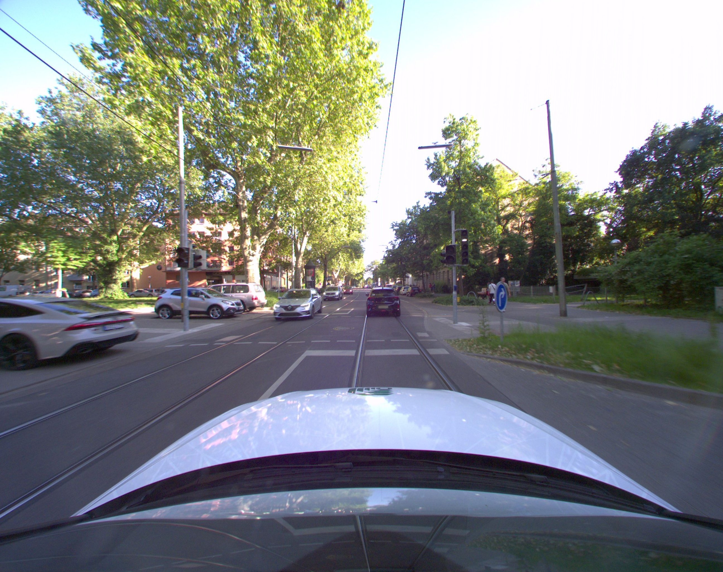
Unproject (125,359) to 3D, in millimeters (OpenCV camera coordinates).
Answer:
(-5411, 1669, 6069)

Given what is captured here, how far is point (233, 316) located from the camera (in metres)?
14.5

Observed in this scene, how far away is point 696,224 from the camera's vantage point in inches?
830

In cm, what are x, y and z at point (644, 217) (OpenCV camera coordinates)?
(2612, -622, 2541)

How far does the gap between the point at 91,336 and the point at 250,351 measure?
3218 millimetres

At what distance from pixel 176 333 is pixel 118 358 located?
343cm

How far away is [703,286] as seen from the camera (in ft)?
35.0

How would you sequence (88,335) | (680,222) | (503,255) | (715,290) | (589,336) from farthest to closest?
1. (503,255)
2. (680,222)
3. (715,290)
4. (88,335)
5. (589,336)

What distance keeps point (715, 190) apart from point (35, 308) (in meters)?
39.0

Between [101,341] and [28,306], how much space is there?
142 centimetres

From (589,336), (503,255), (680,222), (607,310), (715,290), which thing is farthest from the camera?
(503,255)

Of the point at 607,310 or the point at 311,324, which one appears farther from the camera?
the point at 607,310

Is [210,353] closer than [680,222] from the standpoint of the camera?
Yes

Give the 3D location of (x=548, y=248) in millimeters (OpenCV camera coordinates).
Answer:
(20709, -4025, 30748)

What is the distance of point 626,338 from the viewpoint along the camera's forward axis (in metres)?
4.70

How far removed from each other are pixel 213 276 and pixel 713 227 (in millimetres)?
68746

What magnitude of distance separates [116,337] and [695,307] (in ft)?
64.7

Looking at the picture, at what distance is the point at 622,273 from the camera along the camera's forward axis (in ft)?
42.5

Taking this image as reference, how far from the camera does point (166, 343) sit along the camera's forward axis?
7.84m

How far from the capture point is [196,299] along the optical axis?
13.7 meters

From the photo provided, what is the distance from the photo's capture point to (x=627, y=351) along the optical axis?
4.49 meters

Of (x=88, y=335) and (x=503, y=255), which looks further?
(x=503, y=255)

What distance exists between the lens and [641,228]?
32.2 meters
